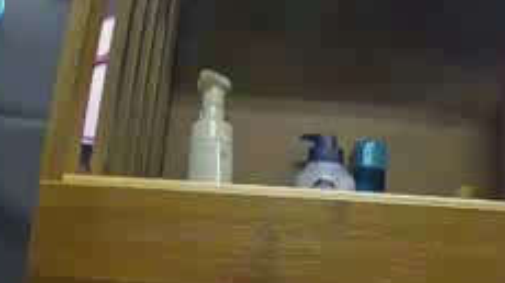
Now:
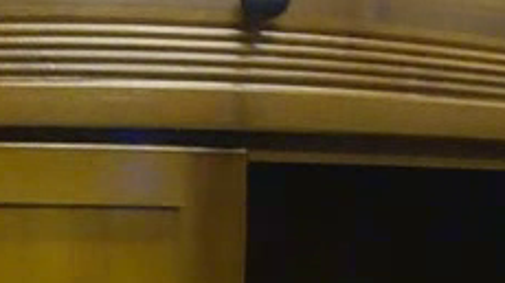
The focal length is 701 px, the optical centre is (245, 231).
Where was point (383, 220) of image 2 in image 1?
out of view
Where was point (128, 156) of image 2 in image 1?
out of view
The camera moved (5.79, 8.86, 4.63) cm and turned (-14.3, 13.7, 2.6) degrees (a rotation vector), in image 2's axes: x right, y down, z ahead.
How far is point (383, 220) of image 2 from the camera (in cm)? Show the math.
In image 1: out of view, so can't triangulate
Depth ~ 67.6 cm
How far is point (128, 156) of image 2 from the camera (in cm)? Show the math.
In image 1: out of view, so can't triangulate
Depth ~ 32.3 cm
